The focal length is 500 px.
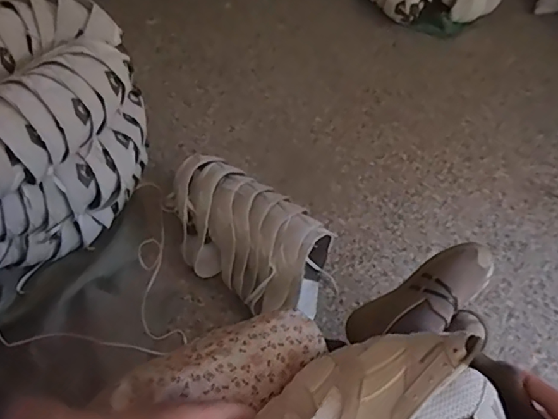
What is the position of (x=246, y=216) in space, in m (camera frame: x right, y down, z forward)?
(-0.061, 0.013, 0.926)

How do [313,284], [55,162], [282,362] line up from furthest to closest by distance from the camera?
[313,284], [55,162], [282,362]

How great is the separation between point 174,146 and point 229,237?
0.356 m

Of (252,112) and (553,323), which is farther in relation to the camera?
(252,112)

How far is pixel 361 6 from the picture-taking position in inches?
61.43

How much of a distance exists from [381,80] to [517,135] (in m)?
0.354

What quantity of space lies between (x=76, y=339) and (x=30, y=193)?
0.274 meters

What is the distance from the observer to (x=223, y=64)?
1347 millimetres

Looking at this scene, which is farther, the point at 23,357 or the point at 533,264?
the point at 533,264

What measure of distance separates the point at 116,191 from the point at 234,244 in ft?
0.802

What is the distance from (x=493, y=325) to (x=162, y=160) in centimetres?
76.5

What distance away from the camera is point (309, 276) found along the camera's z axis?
3.276 feet

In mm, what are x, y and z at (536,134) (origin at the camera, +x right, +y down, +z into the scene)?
(614, -178, 1304)

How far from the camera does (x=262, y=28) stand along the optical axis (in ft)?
4.781

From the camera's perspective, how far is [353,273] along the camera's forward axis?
1.018m

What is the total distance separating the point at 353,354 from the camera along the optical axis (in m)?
0.444

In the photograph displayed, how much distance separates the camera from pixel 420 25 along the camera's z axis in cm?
153.4

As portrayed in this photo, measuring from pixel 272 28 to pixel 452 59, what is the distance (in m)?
0.502

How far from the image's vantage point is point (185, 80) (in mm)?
1298

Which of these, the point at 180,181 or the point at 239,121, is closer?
the point at 180,181

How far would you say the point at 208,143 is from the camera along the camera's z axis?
1.194 m

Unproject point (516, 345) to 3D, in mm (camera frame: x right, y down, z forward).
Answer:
(430, 249, 962)

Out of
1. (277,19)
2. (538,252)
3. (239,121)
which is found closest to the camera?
(538,252)
